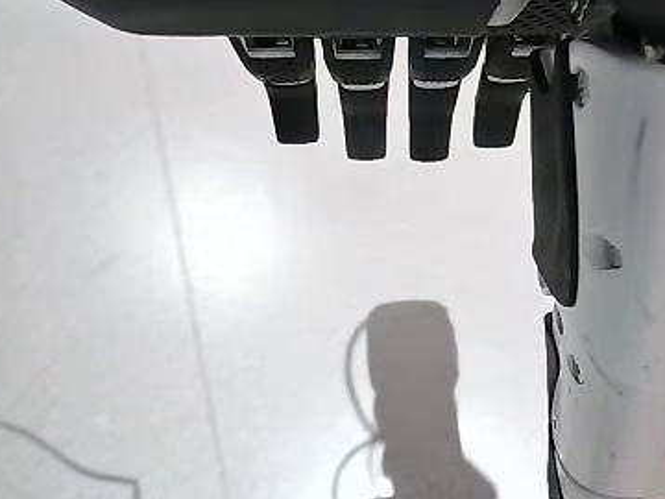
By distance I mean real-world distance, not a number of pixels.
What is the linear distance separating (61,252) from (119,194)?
0.08 m

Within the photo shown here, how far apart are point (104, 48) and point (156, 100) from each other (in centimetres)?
9.7

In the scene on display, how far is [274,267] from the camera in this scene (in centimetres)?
60.2

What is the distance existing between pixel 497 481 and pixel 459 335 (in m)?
0.13

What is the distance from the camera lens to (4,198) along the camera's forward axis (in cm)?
65.9

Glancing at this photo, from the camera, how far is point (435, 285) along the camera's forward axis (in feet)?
1.89

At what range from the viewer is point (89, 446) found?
0.57 meters

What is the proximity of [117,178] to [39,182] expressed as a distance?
8.0 cm

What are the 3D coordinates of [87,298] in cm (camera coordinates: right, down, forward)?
(-23.3, 4.5, 61.6)

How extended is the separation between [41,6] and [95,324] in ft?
1.30

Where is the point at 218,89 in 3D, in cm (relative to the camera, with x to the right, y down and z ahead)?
(-12.6, -17.9, 67.2)

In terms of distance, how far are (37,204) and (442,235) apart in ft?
1.36

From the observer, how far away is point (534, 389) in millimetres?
533

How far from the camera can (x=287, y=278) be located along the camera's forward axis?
597mm

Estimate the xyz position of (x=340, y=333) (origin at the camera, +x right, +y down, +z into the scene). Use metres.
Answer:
(0.009, 0.078, 0.574)

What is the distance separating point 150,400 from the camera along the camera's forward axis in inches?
22.82

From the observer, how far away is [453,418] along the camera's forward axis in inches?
21.16

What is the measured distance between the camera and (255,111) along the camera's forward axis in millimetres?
658
